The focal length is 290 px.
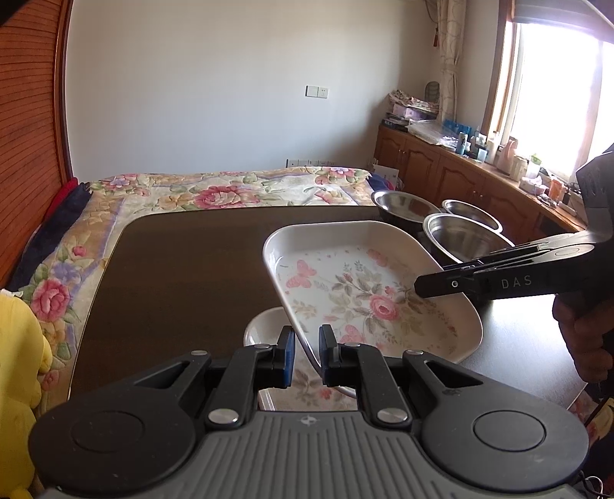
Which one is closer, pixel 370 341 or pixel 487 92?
pixel 370 341

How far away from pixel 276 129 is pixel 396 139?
36.99 inches

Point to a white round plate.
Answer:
(265, 326)

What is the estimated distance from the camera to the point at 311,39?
161.6cm

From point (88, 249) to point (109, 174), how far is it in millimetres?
1507

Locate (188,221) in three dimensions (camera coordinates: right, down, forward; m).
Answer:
(-0.190, -0.072, 0.420)

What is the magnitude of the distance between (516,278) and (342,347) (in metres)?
0.116

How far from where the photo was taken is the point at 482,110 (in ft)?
5.218

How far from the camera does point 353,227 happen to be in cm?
24.7

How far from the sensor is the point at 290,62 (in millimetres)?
1694

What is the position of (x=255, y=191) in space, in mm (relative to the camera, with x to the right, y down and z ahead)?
(-242, -336, 1223)

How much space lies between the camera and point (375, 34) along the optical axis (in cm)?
168.9

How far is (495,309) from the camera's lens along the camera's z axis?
0.338 meters

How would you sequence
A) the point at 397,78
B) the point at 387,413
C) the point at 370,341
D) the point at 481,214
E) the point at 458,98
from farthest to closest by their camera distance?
the point at 397,78 > the point at 458,98 > the point at 481,214 > the point at 370,341 > the point at 387,413

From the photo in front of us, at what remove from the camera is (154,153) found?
1.767 m

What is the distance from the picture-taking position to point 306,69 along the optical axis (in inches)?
69.34

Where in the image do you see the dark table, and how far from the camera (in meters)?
(184, 269), 0.328 meters

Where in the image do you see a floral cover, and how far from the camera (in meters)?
(215, 192), 1.166 meters

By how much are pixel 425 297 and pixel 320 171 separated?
1355 millimetres

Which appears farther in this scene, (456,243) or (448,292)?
(456,243)
